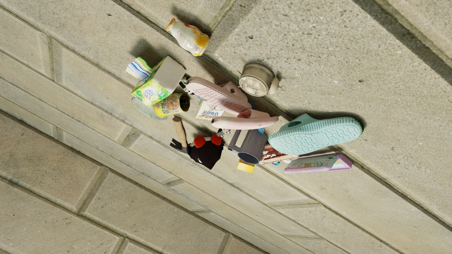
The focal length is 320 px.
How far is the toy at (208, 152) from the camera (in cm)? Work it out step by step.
Edge pixels: (215, 134), (199, 163)
True size across the view ≈ 14.3 cm
Size in pixels = √((215 − 199)² + (163 − 134)²) = 33 px
Depth = focal length × true size / size in pixels = 320 × 14.3 / 33 = 138.7 cm
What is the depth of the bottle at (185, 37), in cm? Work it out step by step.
Edge pixels: (168, 23), (206, 48)
True size across the view ≈ 11.4 cm
Size in pixels = √((206 − 168)² + (48 − 23)²) = 45 px
Depth = focal length × true size / size in pixels = 320 × 11.4 / 45 = 81.1 cm
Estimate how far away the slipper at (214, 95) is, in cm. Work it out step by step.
Edge pixels: (191, 77), (250, 109)
True size across the view ≈ 20.3 cm
Size in pixels = √((250 − 191)² + (109 − 77)²) = 67 px
Depth = focal length × true size / size in pixels = 320 × 20.3 / 67 = 97.0 cm
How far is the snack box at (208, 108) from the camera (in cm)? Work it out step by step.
Edge pixels: (199, 105), (223, 112)
True size across the view ≈ 8.6 cm
Size in pixels = √((223 − 199)² + (112 − 105)²) = 25 px
Depth = focal length × true size / size in pixels = 320 × 8.6 / 25 = 110.1 cm
